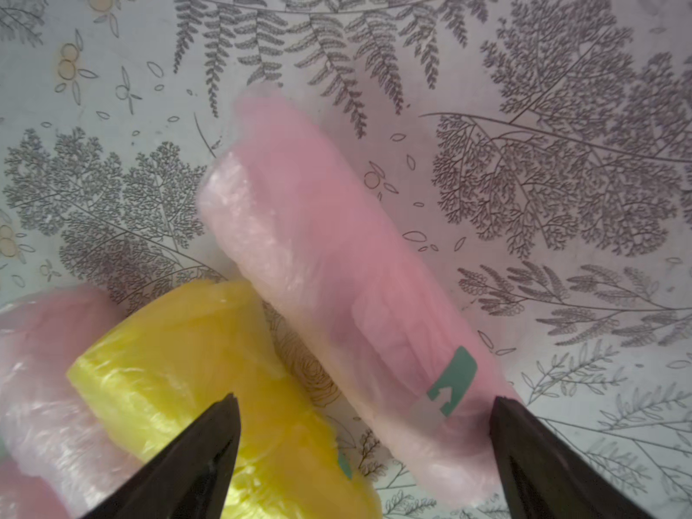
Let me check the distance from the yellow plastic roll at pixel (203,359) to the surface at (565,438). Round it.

0.17 metres.

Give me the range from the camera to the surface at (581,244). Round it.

0.13 metres.

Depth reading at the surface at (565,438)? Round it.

0.14 metres.

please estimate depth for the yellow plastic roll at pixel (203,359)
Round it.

0.12 metres.

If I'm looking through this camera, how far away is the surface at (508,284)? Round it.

0.13 metres.

